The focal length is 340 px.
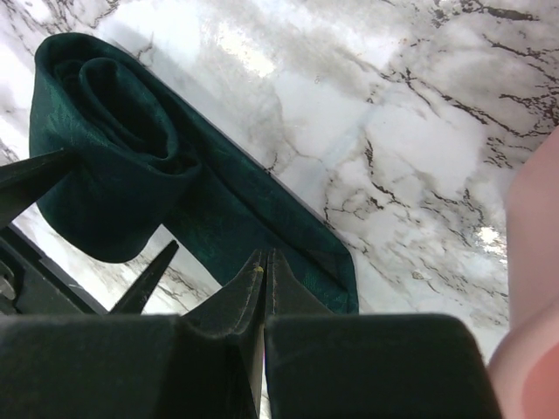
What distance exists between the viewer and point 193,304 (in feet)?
0.744

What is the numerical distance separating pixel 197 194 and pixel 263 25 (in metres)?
0.084

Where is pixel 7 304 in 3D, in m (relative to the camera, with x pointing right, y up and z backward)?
(-0.287, -0.097, -0.355)

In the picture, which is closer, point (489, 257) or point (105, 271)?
point (489, 257)

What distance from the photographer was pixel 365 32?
11.7 cm

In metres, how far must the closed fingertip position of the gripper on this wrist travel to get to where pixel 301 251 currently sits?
0.022

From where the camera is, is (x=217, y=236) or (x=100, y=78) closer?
(x=100, y=78)

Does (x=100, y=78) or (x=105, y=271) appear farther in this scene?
(x=105, y=271)

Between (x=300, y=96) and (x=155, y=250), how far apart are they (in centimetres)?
14.1

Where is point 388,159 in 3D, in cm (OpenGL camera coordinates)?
(4.1, 2.0, -13.2)

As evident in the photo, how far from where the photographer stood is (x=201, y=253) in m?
0.193

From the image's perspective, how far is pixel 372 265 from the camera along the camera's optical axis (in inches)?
6.09

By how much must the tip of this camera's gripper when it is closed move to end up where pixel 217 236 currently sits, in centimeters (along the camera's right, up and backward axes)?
(-2.8, 0.6, -3.3)

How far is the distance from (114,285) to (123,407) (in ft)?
0.857

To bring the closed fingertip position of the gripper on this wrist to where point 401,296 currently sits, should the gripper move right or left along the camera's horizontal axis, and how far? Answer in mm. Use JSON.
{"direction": "right", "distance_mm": 60}

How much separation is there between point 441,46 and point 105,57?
14.2 centimetres

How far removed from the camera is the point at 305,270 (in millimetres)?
165

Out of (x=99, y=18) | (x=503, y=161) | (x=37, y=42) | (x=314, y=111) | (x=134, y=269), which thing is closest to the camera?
(x=503, y=161)

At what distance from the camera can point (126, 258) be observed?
0.551 feet

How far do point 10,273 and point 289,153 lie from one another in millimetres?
324

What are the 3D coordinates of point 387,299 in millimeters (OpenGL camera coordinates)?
(49, -41, -159)

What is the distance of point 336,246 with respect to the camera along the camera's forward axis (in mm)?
156

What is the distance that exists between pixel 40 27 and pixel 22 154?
9.9cm

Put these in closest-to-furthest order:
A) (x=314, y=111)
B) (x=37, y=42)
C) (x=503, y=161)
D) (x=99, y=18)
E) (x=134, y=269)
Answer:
(x=503, y=161)
(x=314, y=111)
(x=99, y=18)
(x=37, y=42)
(x=134, y=269)

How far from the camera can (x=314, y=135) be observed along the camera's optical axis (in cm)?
14.0

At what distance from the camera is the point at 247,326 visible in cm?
7.0

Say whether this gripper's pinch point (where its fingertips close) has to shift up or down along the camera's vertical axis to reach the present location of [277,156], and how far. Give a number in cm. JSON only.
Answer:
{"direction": "up", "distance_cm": 4.4}
